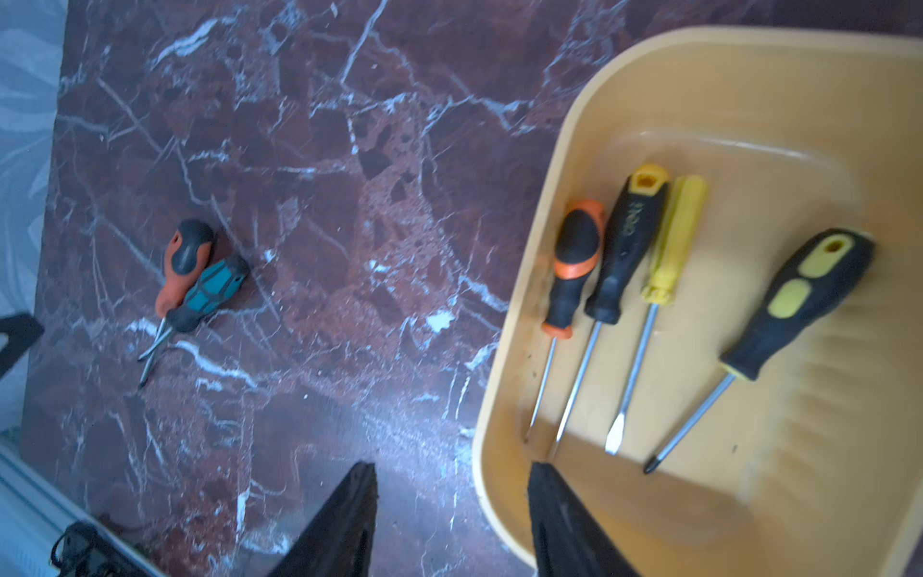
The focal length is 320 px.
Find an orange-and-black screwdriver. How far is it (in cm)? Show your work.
Location: (578, 247)
Edge pixels: (534, 425), (590, 200)
Size in pixels = √((590 - 534)² + (425 - 200)²) = 232 px
True size ≈ 14.1 cm
Depth = focal length × true size / size in pixels = 320 × 14.1 / 232 = 19.4 cm
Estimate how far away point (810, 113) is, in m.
0.158
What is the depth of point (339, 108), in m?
0.271
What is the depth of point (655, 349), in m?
0.201
